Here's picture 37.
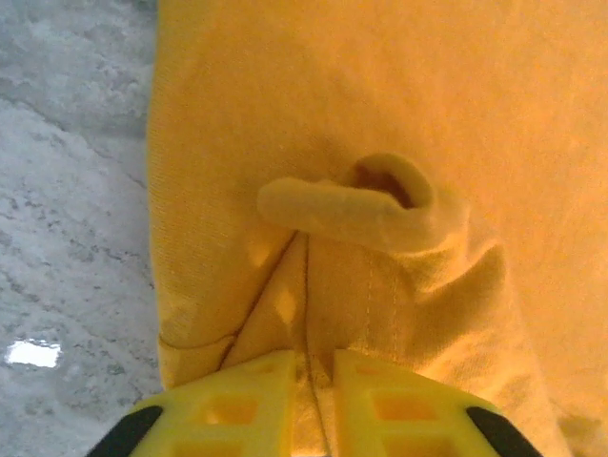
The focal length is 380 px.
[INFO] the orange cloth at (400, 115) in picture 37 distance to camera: 0.094 m.
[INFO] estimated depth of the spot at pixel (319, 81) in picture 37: 0.084 m.
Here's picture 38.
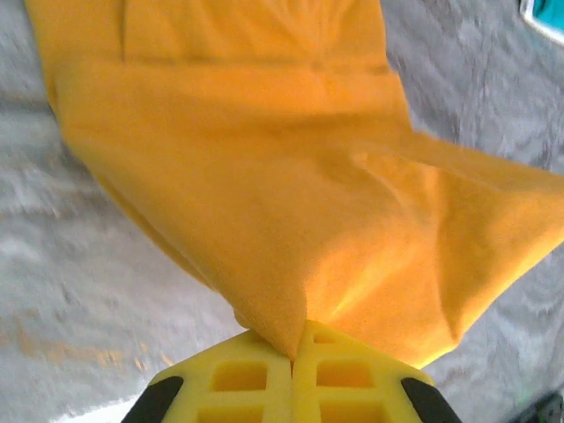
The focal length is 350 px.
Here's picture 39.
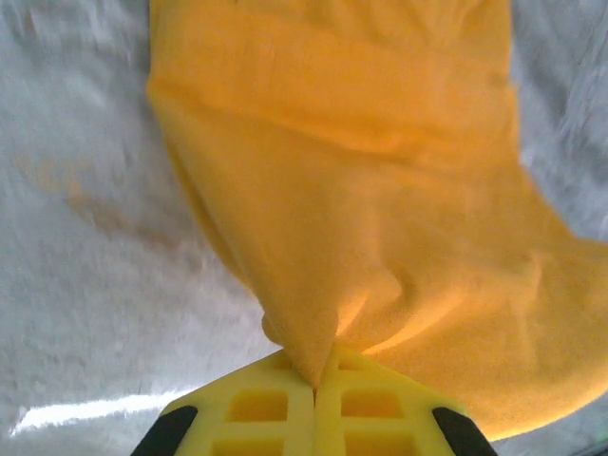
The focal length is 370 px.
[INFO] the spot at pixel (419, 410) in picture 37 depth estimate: 0.064 m.
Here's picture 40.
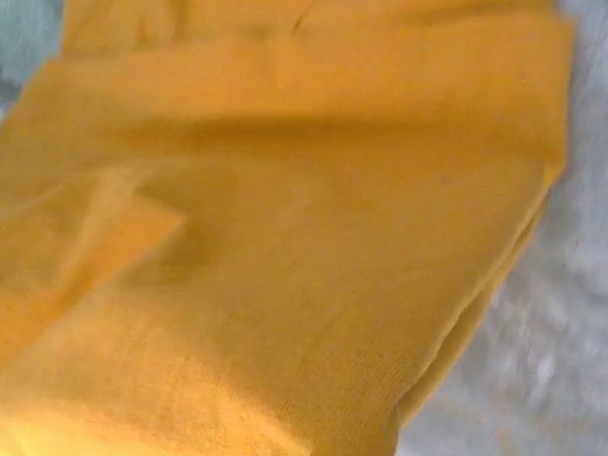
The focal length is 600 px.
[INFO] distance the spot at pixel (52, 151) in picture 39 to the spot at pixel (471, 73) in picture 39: 0.274 m.
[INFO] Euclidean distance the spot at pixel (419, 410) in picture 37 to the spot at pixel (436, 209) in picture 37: 0.035 m.
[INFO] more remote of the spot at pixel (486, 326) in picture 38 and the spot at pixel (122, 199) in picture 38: The spot at pixel (486, 326) in picture 38.
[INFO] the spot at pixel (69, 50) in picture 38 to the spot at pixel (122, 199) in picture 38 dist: 0.083 m.
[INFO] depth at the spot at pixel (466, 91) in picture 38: 0.397 m.
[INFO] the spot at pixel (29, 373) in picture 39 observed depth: 0.145 m.
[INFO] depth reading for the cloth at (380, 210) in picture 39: 0.226 m.
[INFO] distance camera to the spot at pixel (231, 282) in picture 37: 0.078 m.
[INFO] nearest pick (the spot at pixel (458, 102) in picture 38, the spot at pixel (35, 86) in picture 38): The spot at pixel (35, 86) in picture 38.
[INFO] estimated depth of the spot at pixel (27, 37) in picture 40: 0.375 m.
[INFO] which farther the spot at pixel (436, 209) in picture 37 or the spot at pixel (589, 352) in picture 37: The spot at pixel (589, 352) in picture 37.
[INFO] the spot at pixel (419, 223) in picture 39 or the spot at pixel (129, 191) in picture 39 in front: The spot at pixel (129, 191) in picture 39.
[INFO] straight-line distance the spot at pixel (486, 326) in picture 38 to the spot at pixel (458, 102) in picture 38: 0.262 m.
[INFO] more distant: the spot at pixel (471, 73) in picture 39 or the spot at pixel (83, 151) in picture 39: The spot at pixel (471, 73) in picture 39.
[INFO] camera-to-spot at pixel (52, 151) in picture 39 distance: 0.148 m.
